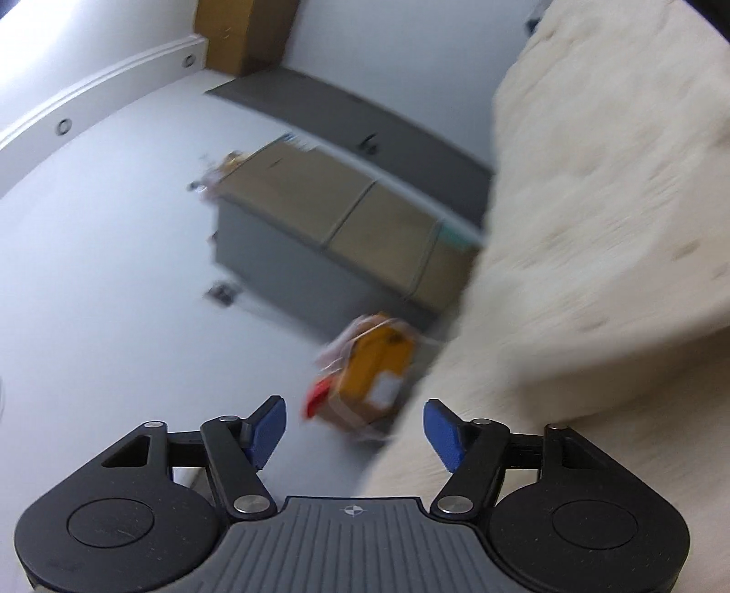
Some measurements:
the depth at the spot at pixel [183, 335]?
roughly 1.112 meters
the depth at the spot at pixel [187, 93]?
roughly 1.867 meters
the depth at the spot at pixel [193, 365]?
roughly 1.070 meters
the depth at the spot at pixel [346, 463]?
roughly 1.049 meters
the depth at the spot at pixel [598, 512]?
roughly 0.044 meters
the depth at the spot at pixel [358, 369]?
roughly 0.809 meters
